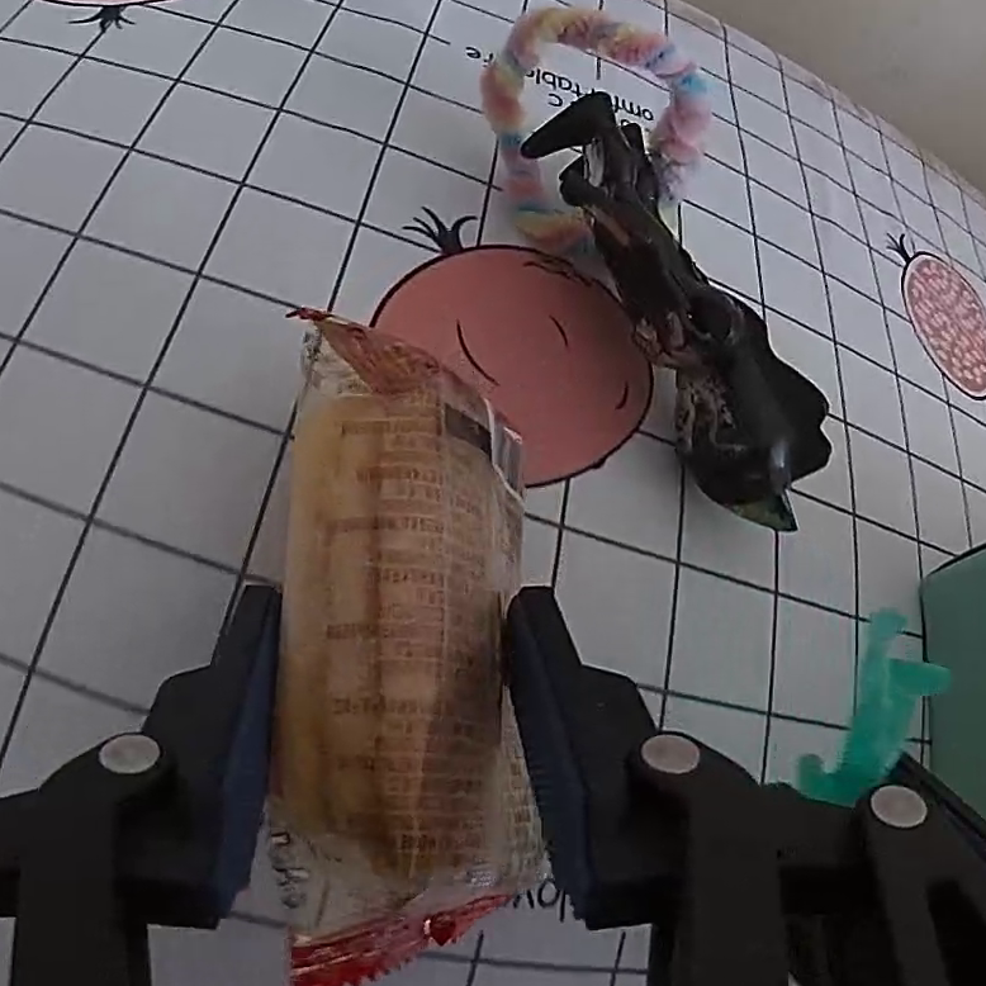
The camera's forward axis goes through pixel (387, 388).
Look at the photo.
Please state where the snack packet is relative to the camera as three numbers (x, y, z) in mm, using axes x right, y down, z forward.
(2, 51, 92)
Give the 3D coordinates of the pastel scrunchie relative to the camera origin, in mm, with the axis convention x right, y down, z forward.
(43, -46, 190)
